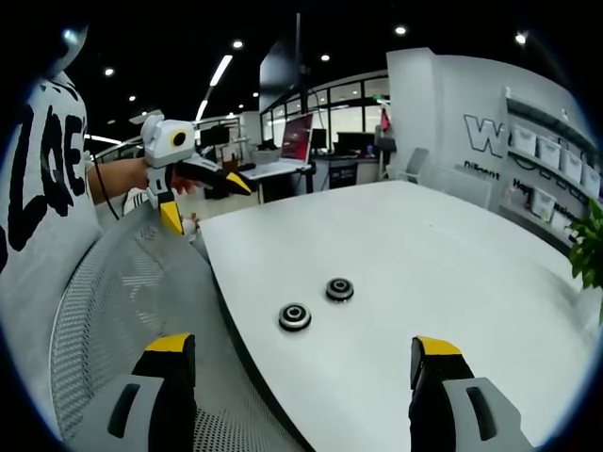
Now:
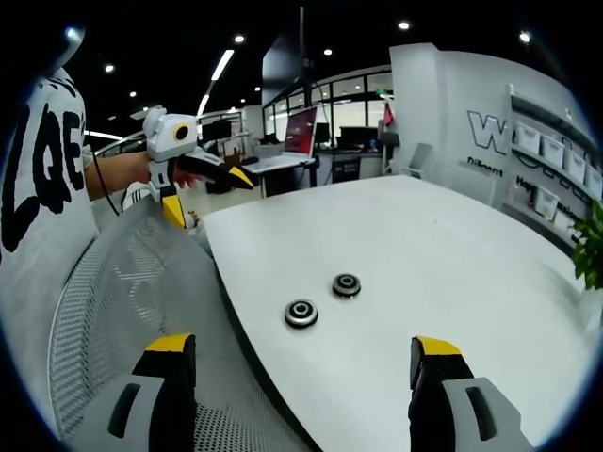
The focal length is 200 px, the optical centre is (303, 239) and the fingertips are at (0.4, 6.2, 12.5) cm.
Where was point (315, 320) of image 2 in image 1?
[308, 322]
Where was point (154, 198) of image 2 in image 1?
[152, 204]
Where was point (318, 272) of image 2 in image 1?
[312, 278]
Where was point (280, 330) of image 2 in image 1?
[274, 333]
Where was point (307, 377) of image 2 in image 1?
[301, 378]
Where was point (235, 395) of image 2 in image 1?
[231, 399]
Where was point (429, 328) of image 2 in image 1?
[423, 330]
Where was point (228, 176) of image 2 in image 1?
[226, 182]
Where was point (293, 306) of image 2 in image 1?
[286, 310]
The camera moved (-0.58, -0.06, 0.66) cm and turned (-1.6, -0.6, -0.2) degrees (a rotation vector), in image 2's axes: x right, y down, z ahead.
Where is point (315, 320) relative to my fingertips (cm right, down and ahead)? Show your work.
In image 1: (308, 322)
Lens distortion: small
Without the rotation = (308, 322) rotated by (1.6, 0.6, 0.2) degrees = (310, 316)
Disparity in x = 310 − 315 = -5 px, too small to triangulate
Estimated depth ≈ 24.7 cm
Right of the camera ≈ 1.6 cm
Down from the camera ≈ 10.5 cm
From the fingertips = (right, down, depth) − fingertips = (1.6, 10.5, 24.7) − (0.4, 6.2, 12.5) = (1.2, 4.3, 12.2) cm
Would closing now pinch that exact spot? no
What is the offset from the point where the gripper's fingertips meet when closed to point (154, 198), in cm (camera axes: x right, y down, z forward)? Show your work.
In image 1: (152, 204)
Lens distortion: too large to triangulate
Estimated depth ≈ 22.2 cm
Right of the camera ≈ -21.0 cm
Down from the camera ≈ -5.9 cm
From the fingertips = (right, down, depth) − fingertips = (-21.0, -5.9, 22.2) − (0.4, 6.2, 12.5) = (-21.4, -12.1, 9.7) cm
Would closing now pinch that exact spot? no
